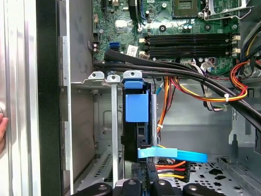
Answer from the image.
1. Farther one, the disk at 135,108 or the point at 124,54?
the point at 124,54
2. how far between the point at 124,54 and the disk at 135,108
10.1 centimeters
3. Where along the depth axis is the point at 178,69, counting from the camera?
23.6 centimeters
4. Figure out whether the metal drive cage at 102,77 or the point at 231,171 is nearer the camera.
the metal drive cage at 102,77
5. Please report the distance between the lens and the point at 74,70.
22.7 centimeters
6. Give an estimate of the distance between the metal drive cage at 102,77 and the point at 231,171.
23.2 centimeters
7. Which is farther away in this picture, the point at 58,145 or the point at 183,136?
the point at 183,136
